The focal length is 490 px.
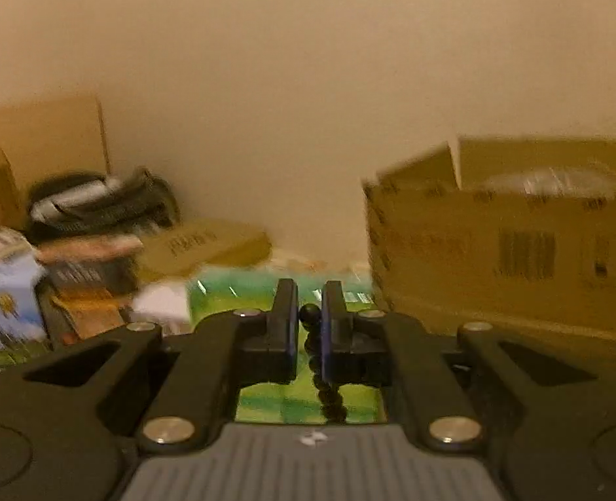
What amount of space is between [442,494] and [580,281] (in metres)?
0.396

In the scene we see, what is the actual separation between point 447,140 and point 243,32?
66.1 cm

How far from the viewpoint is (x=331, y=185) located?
1.253 m

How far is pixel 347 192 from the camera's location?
122.9 cm

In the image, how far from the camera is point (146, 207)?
1.570 metres

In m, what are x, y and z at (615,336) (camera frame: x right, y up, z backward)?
(0.271, -0.088, -0.370)

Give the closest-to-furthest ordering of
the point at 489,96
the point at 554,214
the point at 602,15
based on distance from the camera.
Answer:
1. the point at 554,214
2. the point at 602,15
3. the point at 489,96

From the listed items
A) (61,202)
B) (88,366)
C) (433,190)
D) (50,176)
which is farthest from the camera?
(50,176)

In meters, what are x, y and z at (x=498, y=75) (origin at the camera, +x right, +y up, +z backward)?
(0.390, 0.345, -0.892)

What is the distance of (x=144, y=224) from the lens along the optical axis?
155.4cm

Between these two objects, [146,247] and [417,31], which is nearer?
[417,31]

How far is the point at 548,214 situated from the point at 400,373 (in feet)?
1.186

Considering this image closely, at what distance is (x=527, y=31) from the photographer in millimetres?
817

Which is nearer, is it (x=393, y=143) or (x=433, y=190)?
(x=433, y=190)

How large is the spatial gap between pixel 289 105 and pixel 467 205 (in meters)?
0.908

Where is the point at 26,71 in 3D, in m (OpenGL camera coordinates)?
(-1.086, 0.641, -1.548)

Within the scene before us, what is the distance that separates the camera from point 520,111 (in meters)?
0.891

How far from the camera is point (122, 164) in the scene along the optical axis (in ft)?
6.027

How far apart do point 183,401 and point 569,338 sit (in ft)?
1.394

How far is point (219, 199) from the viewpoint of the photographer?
5.026 feet

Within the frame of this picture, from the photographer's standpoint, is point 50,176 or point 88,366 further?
point 50,176

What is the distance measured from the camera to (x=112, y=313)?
79.8cm

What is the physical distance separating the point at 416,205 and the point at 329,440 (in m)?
0.425
